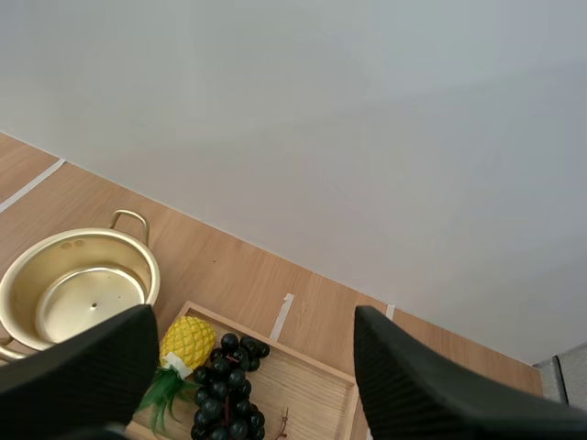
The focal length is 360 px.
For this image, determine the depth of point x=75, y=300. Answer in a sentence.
The distance from the camera to point x=75, y=300 is 45.3 centimeters.

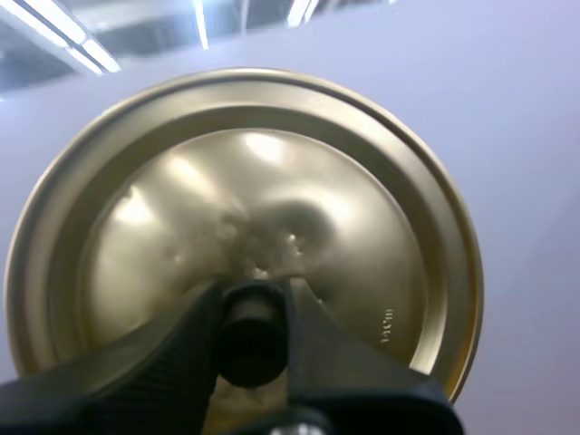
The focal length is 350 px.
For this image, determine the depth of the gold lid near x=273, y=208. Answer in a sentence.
The distance from the camera to the gold lid near x=273, y=208 is 14.0 centimeters.

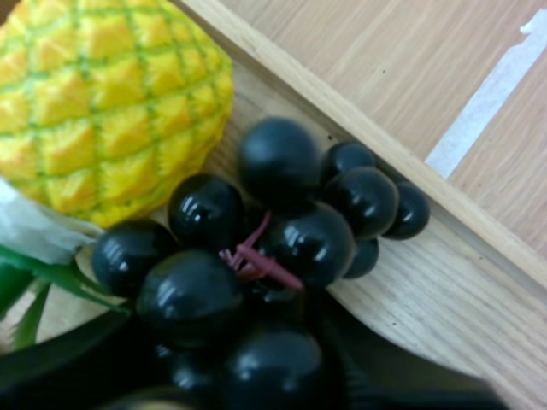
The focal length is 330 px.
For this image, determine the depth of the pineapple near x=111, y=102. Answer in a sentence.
The distance from the camera to the pineapple near x=111, y=102 is 7.7 centimeters.

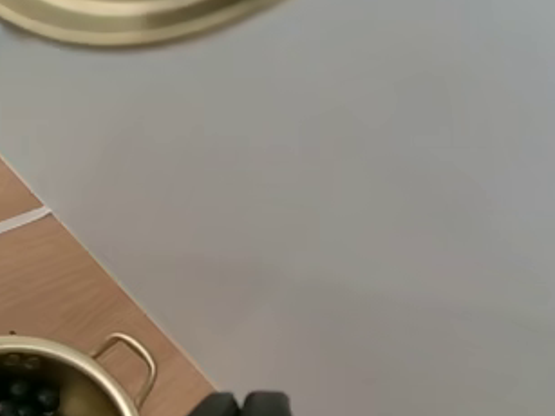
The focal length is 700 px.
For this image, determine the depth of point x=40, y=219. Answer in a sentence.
The distance from the camera to point x=40, y=219 is 70.7 centimeters.

